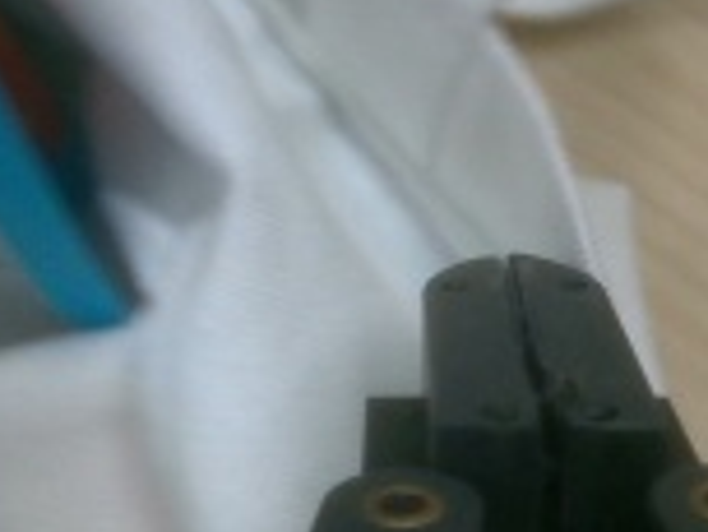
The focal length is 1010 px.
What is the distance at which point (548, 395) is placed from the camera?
0.273 ft

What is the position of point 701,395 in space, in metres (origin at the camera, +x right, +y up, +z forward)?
(0.061, -0.023, 0.173)

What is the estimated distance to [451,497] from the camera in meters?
0.073

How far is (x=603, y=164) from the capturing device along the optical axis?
0.195m

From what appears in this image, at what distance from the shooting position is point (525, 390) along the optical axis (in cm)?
8.4

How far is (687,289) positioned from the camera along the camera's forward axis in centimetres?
18.2

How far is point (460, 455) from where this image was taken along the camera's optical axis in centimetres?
7.9

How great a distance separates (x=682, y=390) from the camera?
17.4 centimetres

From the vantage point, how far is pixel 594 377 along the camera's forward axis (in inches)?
3.34

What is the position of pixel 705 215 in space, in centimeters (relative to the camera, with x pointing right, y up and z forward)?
(6.7, 1.0, 18.9)

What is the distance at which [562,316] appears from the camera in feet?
0.317

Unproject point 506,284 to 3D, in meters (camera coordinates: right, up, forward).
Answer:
(0.017, -0.002, 0.112)
